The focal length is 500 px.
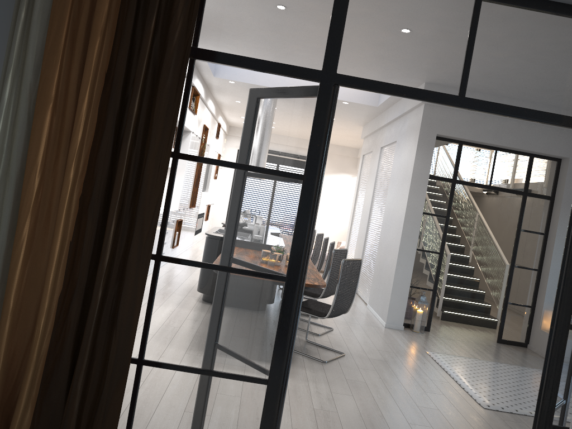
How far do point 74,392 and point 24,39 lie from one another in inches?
59.8

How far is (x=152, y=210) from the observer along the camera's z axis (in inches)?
80.8

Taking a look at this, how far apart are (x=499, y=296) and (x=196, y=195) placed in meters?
7.05

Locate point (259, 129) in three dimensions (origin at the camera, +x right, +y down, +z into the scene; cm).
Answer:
(-13, -36, 245)

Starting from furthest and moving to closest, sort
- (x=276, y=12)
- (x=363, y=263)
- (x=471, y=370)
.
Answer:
(x=363, y=263)
(x=471, y=370)
(x=276, y=12)

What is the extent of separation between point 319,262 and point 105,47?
217 inches

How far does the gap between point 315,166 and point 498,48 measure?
1.10m

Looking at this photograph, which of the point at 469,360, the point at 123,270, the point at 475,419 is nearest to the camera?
the point at 123,270

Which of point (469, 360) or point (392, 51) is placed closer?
point (392, 51)

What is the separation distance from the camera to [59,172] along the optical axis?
212cm

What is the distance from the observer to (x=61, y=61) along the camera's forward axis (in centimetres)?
213

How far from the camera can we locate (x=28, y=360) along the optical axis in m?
2.05

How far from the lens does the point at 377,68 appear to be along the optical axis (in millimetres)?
2473

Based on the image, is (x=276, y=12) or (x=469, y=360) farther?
(x=469, y=360)

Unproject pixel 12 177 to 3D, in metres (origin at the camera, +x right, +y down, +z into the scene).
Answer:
(-1.17, -0.10, 2.12)

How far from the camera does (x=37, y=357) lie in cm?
206

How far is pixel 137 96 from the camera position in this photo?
2.07 meters

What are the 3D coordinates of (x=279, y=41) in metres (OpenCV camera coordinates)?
(-0.03, -0.79, 2.45)

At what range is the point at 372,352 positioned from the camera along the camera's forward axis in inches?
212

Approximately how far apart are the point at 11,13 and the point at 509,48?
7.75ft

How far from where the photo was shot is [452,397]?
14.5 ft

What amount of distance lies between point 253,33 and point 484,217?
1117 centimetres

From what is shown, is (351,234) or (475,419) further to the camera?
(351,234)
